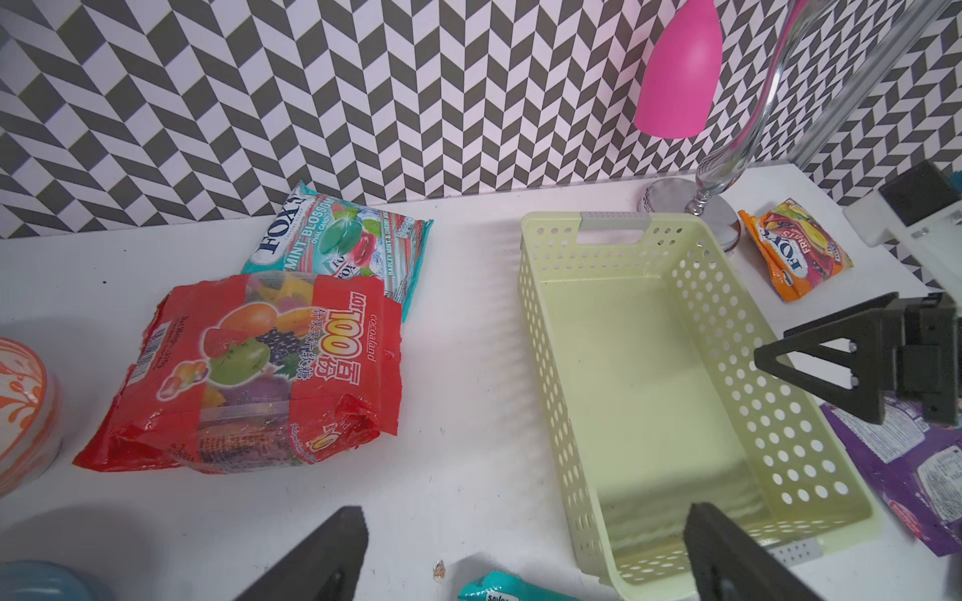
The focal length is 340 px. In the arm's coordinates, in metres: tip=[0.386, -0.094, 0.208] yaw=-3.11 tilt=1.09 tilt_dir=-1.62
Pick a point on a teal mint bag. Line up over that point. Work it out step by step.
Teal mint bag: pixel (339, 239)
Going straight down, the gripper lands at: (466, 548)
Gap right in the image ≈ -0.155 m
Gap up in the image ≈ 0.260 m
Image right, in the arm's axes = (cos(yaw), sin(yaw)) = (cos(-3.11), sin(-3.11)) = (-1.000, -0.032)
Image up, in the arm's axes = (-sin(yaw), cos(yaw)) = (0.032, -1.000)
Move = gap right × image right + gap up × image up = -0.155 × (-1.000, -0.032) + 0.260 × (0.032, -1.000) = (0.163, -0.255) m
Goal = tip + move = (0.386, -0.094) + (0.163, -0.255) = (0.549, -0.349) m
Distance to move = √(0.163² + (-0.255)²) = 0.303 m
Lined up before the move (within 0.02 m)? 0.303 ≥ 0.02, so no
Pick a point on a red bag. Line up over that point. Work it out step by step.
Red bag: pixel (249, 374)
Going straight down, the gripper lands at: (466, 548)
Gap right in the image ≈ -0.163 m
Gap up in the image ≈ 0.093 m
Image right, in the arm's axes = (cos(yaw), sin(yaw)) = (cos(-3.11), sin(-3.11)) = (-1.000, -0.032)
Image up, in the arm's axes = (-sin(yaw), cos(yaw)) = (0.032, -1.000)
Move = gap right × image right + gap up × image up = -0.163 × (-1.000, -0.032) + 0.093 × (0.032, -1.000) = (0.166, -0.088) m
Goal = tip + move = (0.386, -0.094) + (0.166, -0.088) = (0.552, -0.182) m
Distance to move = √(0.166² + (-0.088)²) = 0.188 m
Lined up before the move (within 0.02 m)? 0.188 ≥ 0.02, so no
